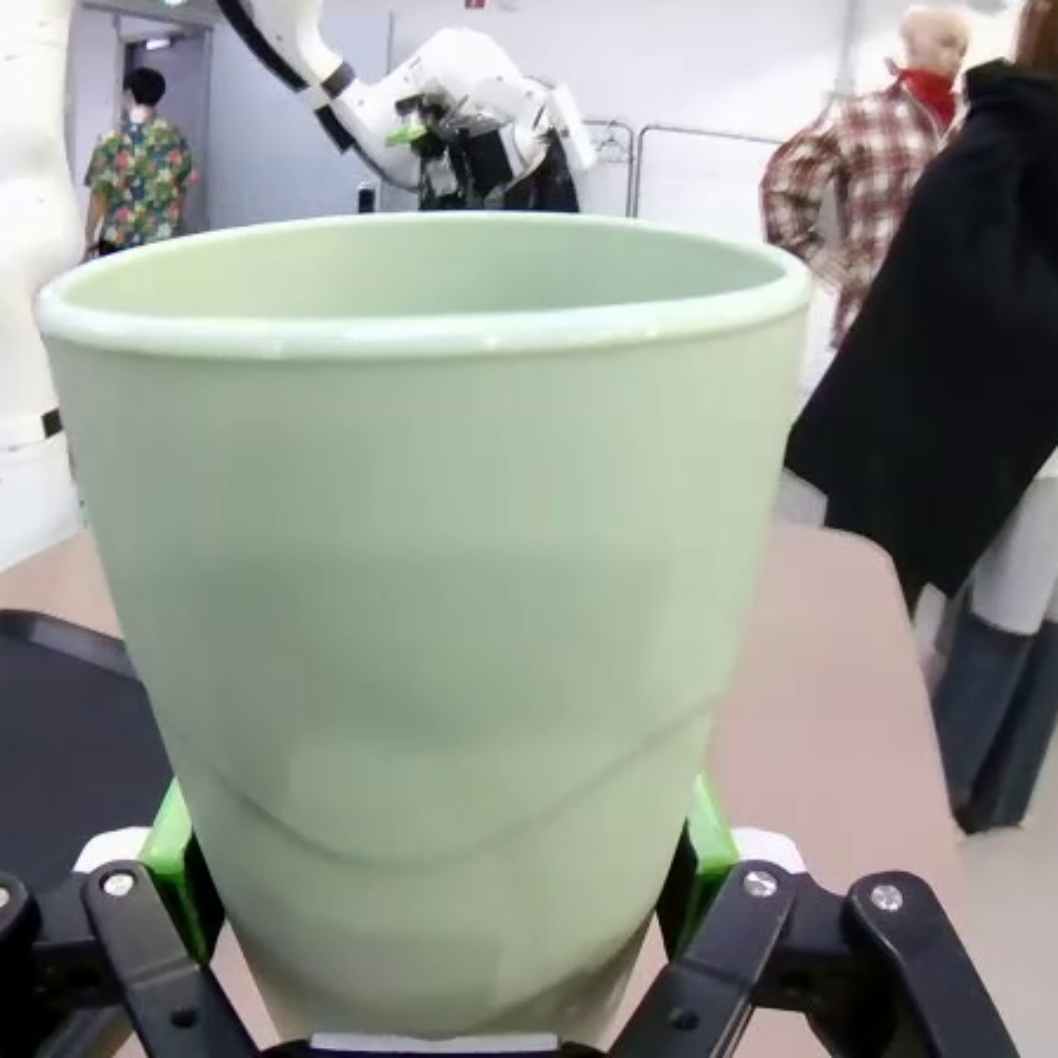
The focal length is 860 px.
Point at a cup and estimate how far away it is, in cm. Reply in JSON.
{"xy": [428, 608], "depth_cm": 6.5}
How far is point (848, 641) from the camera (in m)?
0.504
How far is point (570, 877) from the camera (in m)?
0.088
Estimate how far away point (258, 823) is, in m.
0.086
